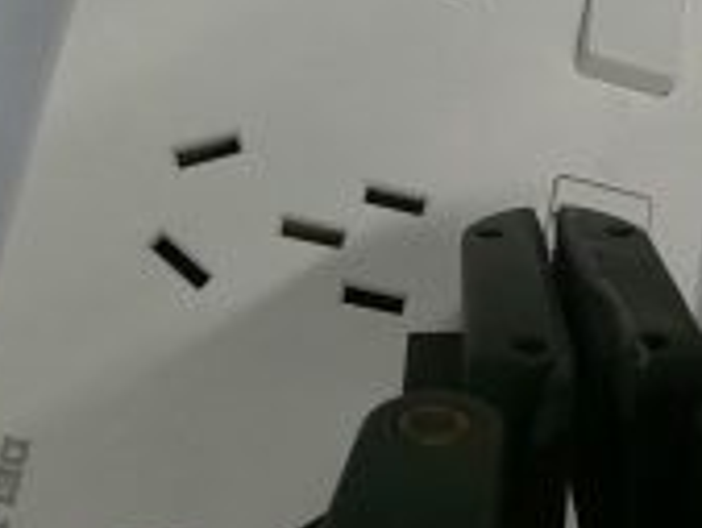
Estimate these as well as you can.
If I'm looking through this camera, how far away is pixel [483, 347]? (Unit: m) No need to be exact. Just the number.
0.08
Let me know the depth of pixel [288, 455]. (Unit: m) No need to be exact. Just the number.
0.11
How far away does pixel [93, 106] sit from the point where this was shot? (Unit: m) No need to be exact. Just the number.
0.11
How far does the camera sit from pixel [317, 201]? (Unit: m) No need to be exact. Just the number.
0.11
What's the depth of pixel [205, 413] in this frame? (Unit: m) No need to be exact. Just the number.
0.11
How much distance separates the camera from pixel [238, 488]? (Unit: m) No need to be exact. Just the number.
0.11
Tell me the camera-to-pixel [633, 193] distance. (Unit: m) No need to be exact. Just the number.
0.12
